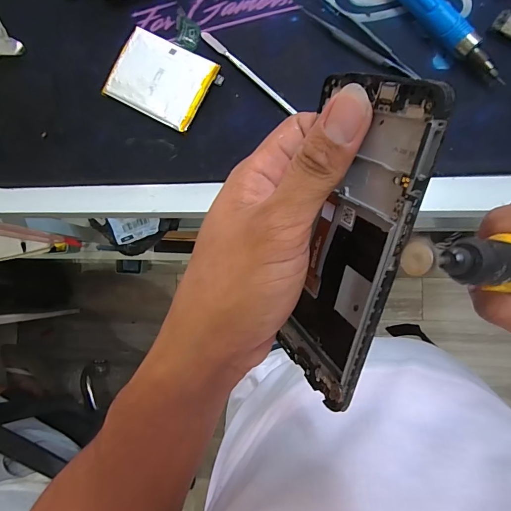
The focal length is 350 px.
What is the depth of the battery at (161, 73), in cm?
28.9
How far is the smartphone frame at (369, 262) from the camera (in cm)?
16.7
